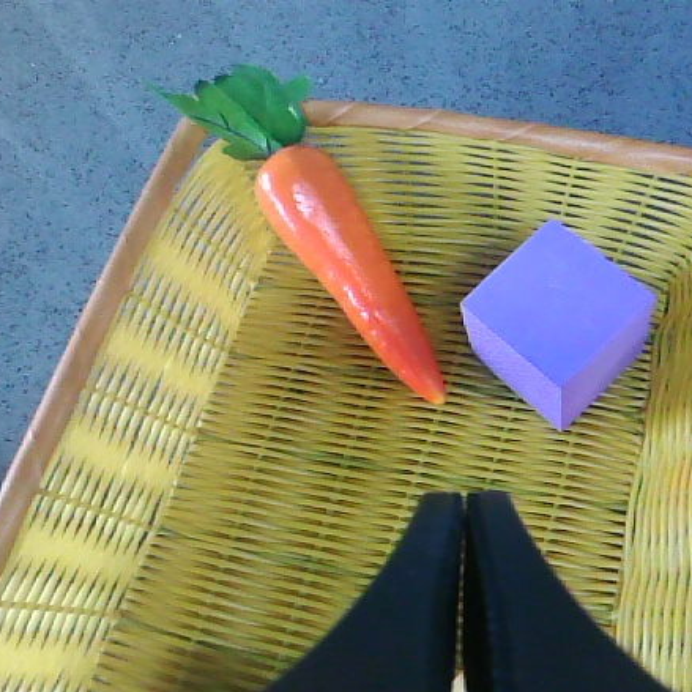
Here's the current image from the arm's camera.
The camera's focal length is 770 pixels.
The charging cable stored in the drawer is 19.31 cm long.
Q1. The purple cube located at (561, 320) less wide than 10 cm?
A1. Yes

Q2. Say the depth of the purple cube located at (561, 320). Use a full sentence.
A2. The depth of the purple cube located at (561, 320) is 32.8 cm.

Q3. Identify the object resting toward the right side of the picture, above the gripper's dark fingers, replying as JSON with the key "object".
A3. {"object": "purple cube"}

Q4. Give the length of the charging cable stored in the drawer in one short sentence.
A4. The charging cable is 19.31 cm long.

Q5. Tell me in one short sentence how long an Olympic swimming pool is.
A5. An Olympic swimming pool is 50 metres long.

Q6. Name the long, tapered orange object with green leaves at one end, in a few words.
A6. A toy carrot

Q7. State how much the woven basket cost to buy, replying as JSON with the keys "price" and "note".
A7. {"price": null, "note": "The photo can't show what the basket cost, so I can't tell."}

